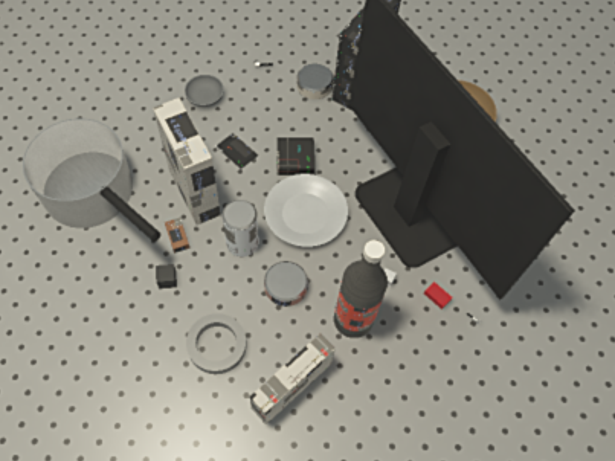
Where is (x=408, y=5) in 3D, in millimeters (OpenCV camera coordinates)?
(255, -573, 1654)

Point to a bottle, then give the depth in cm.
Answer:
[360, 293], 105.2 cm

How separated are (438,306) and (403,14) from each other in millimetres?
788

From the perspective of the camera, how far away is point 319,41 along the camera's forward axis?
158.3cm

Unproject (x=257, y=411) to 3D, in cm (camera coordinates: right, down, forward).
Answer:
(-8.8, 31.6, 111.4)

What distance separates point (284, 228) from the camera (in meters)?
1.321

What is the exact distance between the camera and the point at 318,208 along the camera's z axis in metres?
1.353

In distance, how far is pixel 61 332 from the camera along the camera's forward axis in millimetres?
1201

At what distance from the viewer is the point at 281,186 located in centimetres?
135.9

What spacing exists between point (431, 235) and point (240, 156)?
445mm

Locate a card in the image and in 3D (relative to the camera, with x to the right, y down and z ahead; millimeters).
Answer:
(237, 151), at (-156, -175, 1417)

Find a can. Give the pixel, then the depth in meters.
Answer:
(286, 283), 1.234 meters

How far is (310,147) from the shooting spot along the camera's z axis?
1397 millimetres

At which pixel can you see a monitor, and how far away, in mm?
(444, 161), 1147 mm

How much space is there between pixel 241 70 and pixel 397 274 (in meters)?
0.624

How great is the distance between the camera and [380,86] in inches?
48.46

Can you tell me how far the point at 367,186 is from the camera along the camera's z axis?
54.18 inches
